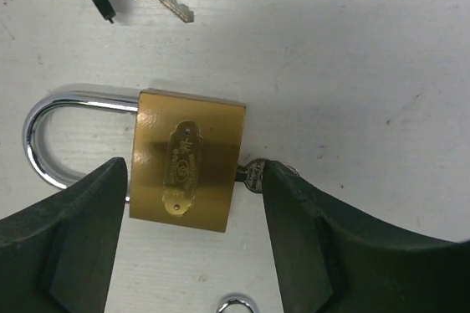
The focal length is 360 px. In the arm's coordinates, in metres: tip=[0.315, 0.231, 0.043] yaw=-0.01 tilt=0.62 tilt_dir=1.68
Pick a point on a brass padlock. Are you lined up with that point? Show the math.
Brass padlock: at (189, 125)
Where the gripper would land if lowered vertically: (197, 149)
Offset right in the image: about -0.004 m
Offset up in the image: about 0.011 m
Image right, in the arm's axes = (cos(yaw), sin(yaw)) = (cos(-0.01), sin(-0.01)) = (1.000, -0.010)
Image up, in the arm's axes = (-sin(yaw), cos(yaw)) = (0.010, 1.000)
Move = offset right * image right + offset up * image up = -0.004 * (1.000, -0.010) + 0.011 * (0.010, 1.000) = (-0.004, 0.011) m
Target = tip + move = (0.315, 0.231) + (-0.004, 0.011) = (0.311, 0.242) m
Length of the move = sqrt((-0.004)^2 + 0.011^2) = 0.012 m
Lined up (within 0.02 m)? 0.012 < 0.02, so yes
